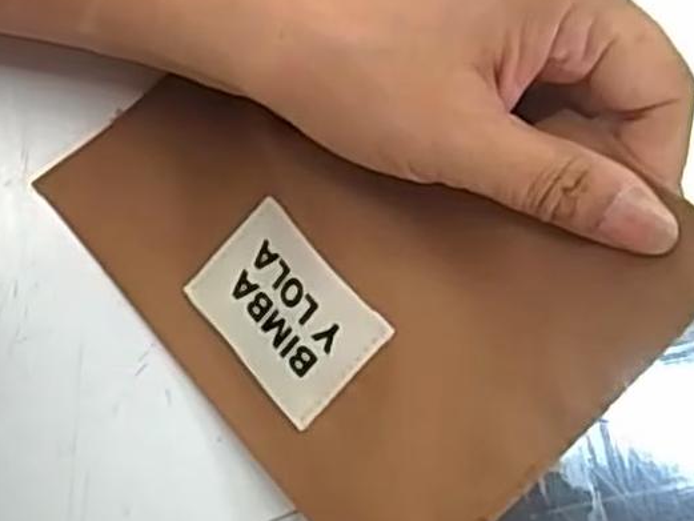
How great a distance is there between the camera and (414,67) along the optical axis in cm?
22.0

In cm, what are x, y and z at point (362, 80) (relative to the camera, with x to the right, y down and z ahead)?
(0.4, -4.3, 22.0)

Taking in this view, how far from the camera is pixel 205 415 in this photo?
28.1 cm

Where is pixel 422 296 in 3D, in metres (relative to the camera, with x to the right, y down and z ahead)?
(0.021, 0.010, 0.261)

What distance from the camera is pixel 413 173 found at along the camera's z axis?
0.779 ft

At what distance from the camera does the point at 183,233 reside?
288 millimetres

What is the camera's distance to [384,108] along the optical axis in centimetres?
22.3

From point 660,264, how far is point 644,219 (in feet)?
0.045

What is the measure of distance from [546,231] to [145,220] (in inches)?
4.89

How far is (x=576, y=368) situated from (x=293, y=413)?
0.081m

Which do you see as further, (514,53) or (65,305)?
(65,305)

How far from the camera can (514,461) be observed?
0.826 ft

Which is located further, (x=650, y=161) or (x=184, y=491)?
(x=184, y=491)

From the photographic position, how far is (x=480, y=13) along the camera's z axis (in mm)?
219

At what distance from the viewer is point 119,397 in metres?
0.279

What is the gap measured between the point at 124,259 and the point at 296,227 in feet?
0.188

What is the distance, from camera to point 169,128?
0.291m

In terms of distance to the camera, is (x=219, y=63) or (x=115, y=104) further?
(x=115, y=104)

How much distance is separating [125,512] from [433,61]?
0.159 m

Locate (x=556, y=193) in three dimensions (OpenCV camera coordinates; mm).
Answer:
(52, -17, 231)

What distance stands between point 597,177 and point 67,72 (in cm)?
16.9
